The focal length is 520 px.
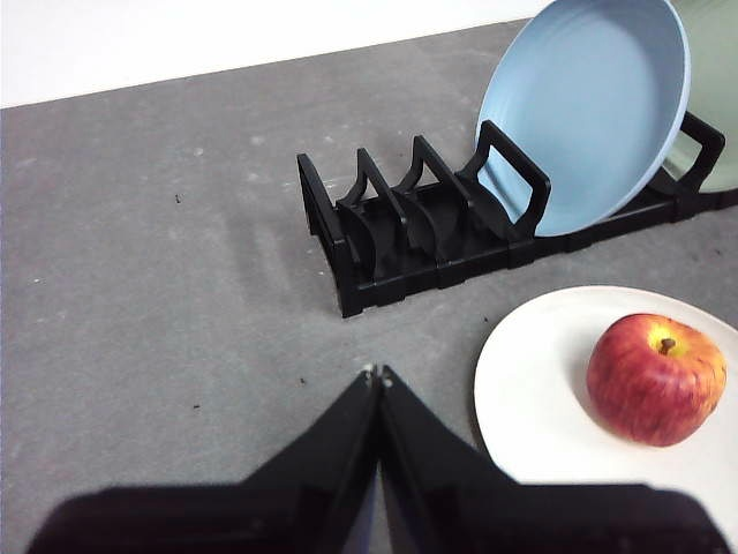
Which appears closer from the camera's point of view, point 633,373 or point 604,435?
point 633,373

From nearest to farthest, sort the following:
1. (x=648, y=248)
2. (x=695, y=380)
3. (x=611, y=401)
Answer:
(x=695, y=380)
(x=611, y=401)
(x=648, y=248)

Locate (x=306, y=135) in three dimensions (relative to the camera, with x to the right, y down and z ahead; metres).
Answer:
(-0.081, -0.161, 0.595)

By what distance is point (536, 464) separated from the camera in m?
0.309

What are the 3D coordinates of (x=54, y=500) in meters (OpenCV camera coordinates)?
(-0.194, 0.134, 0.315)

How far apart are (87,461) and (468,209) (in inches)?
11.95

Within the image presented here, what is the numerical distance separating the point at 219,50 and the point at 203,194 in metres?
0.289

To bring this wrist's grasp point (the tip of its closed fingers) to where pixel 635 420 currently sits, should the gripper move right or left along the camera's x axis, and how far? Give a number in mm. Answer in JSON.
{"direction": "right", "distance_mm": 146}

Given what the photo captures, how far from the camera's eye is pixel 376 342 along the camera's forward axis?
0.389 m

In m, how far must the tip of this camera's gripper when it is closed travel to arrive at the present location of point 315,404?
0.234

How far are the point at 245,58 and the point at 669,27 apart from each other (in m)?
0.544

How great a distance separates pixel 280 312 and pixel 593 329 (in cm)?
23.4

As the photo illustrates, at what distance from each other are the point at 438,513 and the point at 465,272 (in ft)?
1.197

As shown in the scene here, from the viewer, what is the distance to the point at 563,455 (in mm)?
314

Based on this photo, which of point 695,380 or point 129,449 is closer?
point 695,380

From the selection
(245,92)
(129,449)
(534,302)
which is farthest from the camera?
(245,92)

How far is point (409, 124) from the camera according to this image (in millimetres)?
606

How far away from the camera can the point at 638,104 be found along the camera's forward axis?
1.243ft

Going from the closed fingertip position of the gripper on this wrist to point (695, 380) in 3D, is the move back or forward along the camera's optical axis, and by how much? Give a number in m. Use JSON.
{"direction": "forward", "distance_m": 0.148}

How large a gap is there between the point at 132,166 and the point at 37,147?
0.433 feet

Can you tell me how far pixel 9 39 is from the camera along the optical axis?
24.42 inches

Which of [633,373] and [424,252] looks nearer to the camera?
[633,373]

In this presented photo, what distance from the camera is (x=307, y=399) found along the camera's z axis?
14.09 inches

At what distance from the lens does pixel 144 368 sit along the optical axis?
1.245 feet

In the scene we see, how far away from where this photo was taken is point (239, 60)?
72.1 centimetres

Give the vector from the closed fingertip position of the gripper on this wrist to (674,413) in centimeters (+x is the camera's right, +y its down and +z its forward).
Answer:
(16.0, 4.7, 15.2)

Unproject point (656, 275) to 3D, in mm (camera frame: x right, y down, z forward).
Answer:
(225, -2, 425)
